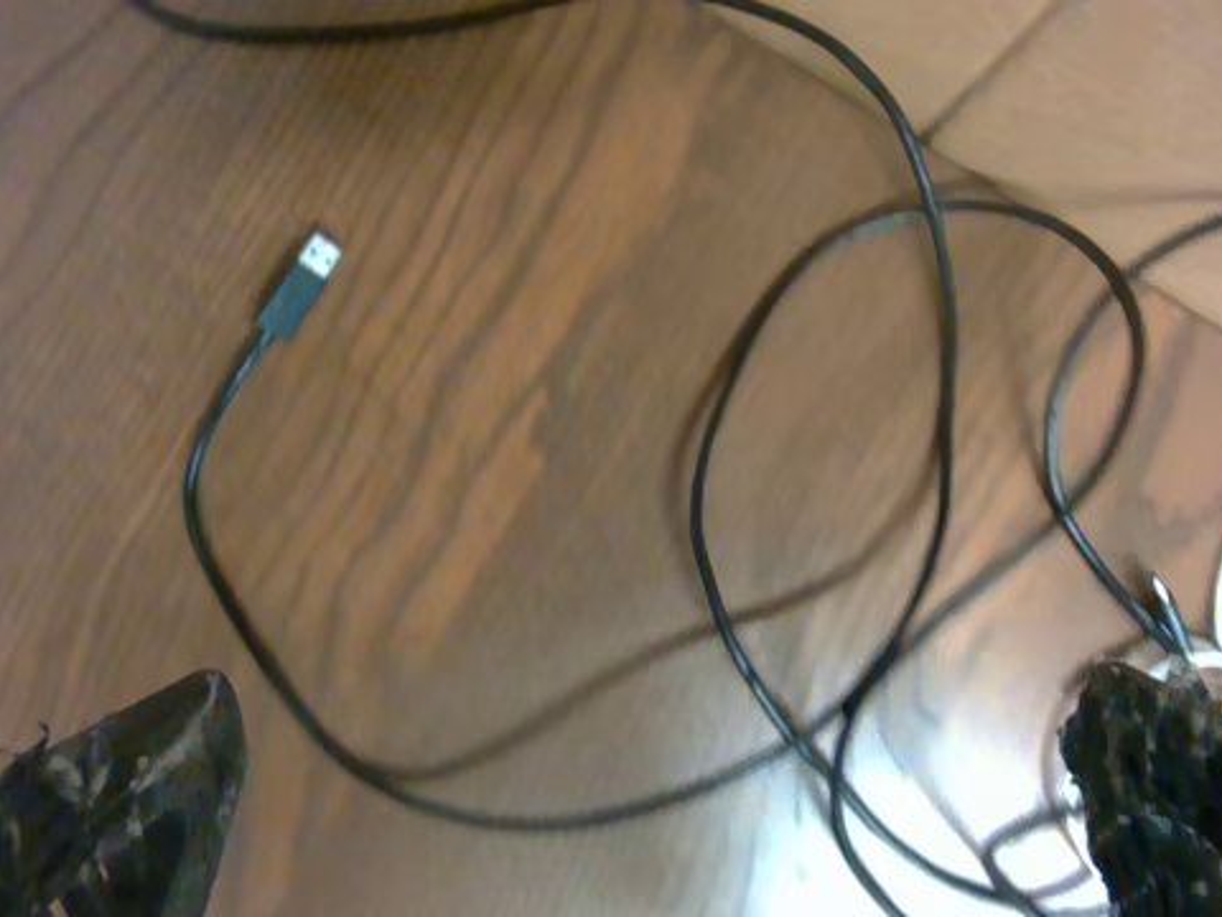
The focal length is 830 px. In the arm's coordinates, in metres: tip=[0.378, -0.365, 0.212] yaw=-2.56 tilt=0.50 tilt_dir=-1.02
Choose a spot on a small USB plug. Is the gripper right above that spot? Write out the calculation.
Small USB plug: pixel (301, 289)
Spot straight below the gripper: (634, 587)
Offset right in the picture: about -0.125 m
Offset up in the picture: about 0.110 m
Picture right, in the arm's axes = (cos(yaw), sin(yaw)) = (cos(-2.56), sin(-2.56)) = (-0.836, -0.549)
Picture up, in the arm's axes = (-sin(yaw), cos(yaw)) = (0.549, -0.836)
Move = offset right * picture right + offset up * picture up = -0.125 * (-0.836, -0.549) + 0.110 * (0.549, -0.836) = (0.165, -0.023) m
Goal = tip + move = (0.378, -0.365) + (0.165, -0.023) = (0.543, -0.388) m
Distance to move = sqrt(0.165^2 + (-0.023)^2) = 0.167 m
Lined up (within 0.02 m)? 0.167 >= 0.02, so no
